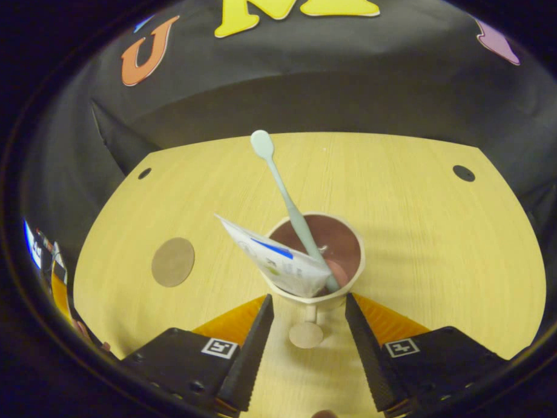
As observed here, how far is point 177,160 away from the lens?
48.2 cm

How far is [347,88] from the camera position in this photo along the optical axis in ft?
0.98

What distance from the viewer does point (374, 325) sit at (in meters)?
0.08

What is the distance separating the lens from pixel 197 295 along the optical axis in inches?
8.45

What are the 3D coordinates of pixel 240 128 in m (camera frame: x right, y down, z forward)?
(-0.106, -0.231, 0.451)

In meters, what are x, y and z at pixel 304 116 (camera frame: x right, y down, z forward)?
(0.049, -0.233, 0.386)

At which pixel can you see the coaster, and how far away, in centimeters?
[172,261], 25.8 centimeters

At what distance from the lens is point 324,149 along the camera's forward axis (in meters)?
0.36

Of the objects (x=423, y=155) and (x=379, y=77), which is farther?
(x=423, y=155)

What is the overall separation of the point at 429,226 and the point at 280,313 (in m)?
0.23

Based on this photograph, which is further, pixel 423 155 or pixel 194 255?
pixel 423 155

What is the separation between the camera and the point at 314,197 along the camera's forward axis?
28.4 centimetres

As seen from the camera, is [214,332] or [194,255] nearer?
[214,332]

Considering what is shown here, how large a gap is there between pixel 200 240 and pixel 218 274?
71mm

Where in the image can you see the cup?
(343, 245)

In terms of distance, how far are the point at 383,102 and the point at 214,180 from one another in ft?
1.27

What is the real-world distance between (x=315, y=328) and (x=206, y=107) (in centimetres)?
52.4

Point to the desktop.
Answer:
[437, 242]

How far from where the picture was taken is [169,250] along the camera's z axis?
10.77 inches

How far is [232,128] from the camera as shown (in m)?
0.46
